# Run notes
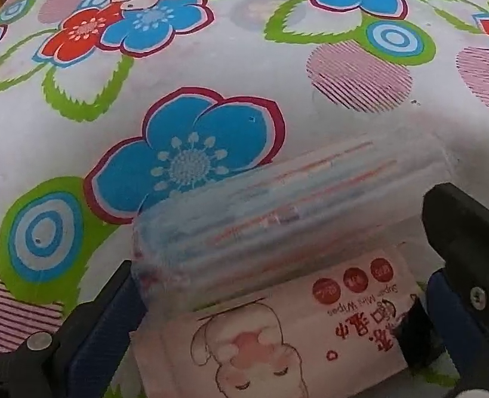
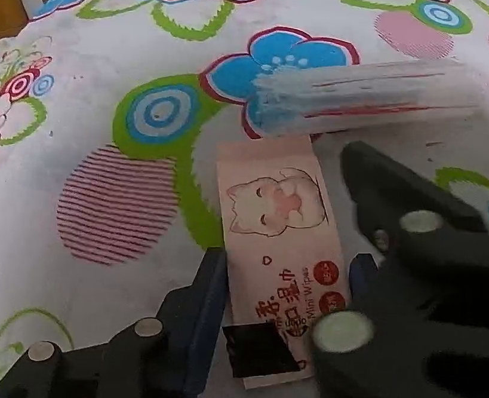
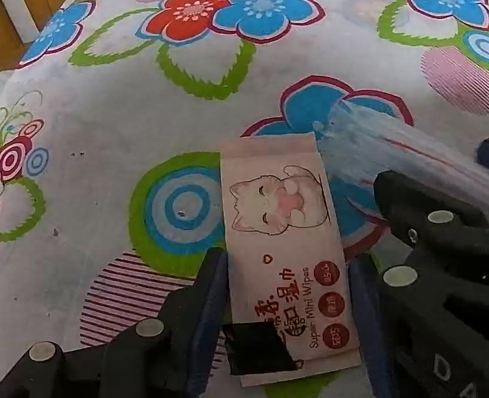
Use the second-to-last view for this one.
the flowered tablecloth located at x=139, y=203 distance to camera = 0.147 metres.
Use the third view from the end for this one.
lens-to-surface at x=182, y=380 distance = 0.094 metres.
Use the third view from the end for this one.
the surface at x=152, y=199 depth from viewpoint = 0.138 metres.
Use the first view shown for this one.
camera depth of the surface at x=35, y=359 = 0.070 metres.
